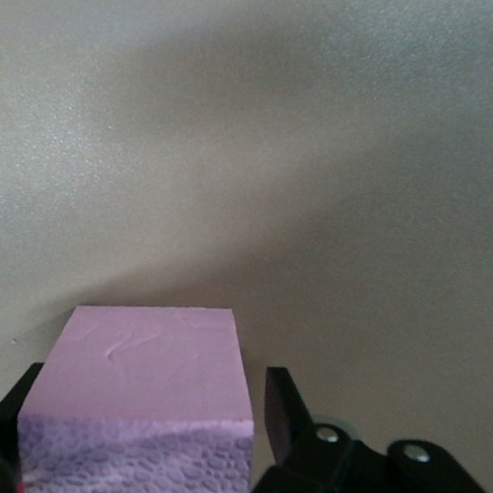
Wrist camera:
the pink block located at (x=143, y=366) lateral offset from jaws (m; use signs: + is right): -0.003
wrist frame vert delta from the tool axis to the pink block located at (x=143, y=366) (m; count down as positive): -0.024
